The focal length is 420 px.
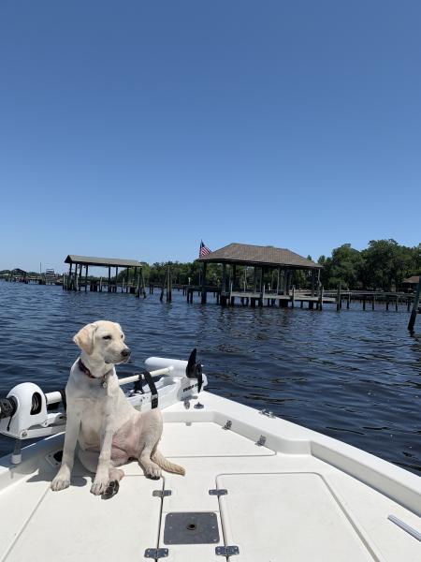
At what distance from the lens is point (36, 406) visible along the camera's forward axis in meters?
3.13

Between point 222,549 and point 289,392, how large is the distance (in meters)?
6.61

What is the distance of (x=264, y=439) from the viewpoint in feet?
12.7

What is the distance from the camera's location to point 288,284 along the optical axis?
46.7 meters

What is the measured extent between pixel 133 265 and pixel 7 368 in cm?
5187

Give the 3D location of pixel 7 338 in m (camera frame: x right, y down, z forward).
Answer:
(-6.47, 1.83, 13.21)

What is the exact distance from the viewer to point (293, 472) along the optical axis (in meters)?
3.26

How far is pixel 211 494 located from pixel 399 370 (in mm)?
10636

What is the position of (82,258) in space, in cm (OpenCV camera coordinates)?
(-1868, -335, 6075)

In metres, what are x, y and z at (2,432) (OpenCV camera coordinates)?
(-1.53, 1.11, 3.04)

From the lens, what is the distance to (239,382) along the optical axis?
30.5ft

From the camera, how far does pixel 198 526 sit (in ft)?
8.16

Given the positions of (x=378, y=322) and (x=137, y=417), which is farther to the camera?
(x=378, y=322)

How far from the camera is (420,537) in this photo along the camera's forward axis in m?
2.42

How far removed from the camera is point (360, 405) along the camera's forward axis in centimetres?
811

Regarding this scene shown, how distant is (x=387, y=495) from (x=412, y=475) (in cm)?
25

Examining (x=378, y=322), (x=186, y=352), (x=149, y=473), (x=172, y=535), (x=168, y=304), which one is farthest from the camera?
(x=168, y=304)

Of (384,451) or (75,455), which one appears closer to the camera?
(75,455)

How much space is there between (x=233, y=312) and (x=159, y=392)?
1164 inches

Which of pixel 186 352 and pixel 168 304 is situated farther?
pixel 168 304

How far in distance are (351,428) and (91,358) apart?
5226mm

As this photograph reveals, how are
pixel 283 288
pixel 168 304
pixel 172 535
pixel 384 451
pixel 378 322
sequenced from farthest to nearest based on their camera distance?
pixel 283 288 > pixel 168 304 > pixel 378 322 > pixel 384 451 > pixel 172 535

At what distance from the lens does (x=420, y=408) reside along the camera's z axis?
8.05 meters
